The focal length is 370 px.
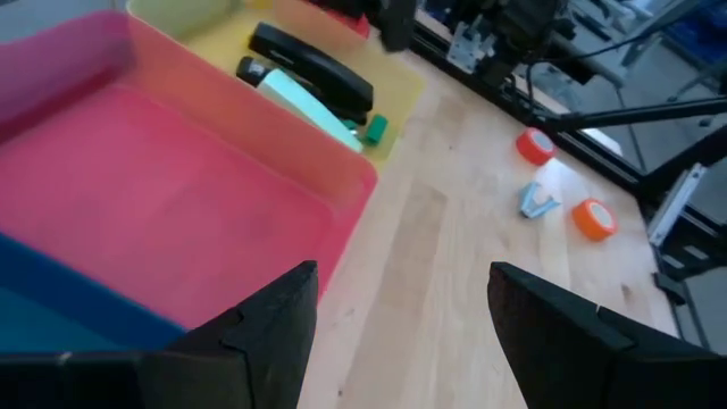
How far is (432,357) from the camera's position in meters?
0.316

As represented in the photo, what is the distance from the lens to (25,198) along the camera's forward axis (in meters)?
0.248

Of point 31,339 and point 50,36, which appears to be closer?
point 31,339

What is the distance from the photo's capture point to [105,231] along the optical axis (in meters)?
0.259

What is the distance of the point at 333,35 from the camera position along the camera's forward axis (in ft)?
1.432

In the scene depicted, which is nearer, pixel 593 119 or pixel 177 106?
pixel 177 106

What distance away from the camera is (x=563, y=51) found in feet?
2.767

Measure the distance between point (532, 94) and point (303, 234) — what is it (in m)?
0.526

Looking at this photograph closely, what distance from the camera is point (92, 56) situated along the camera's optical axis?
29.3 centimetres

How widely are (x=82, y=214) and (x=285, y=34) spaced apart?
252mm

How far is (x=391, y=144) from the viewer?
0.439m

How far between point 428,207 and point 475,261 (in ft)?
0.258

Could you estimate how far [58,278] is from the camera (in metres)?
0.189

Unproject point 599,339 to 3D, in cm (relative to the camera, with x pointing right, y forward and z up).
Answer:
(4.0, 6.2, -2.2)

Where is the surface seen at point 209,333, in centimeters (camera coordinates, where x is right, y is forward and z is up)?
(-2.8, 6.5, -2.2)

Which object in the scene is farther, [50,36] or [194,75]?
[194,75]

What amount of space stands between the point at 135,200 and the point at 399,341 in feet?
0.782
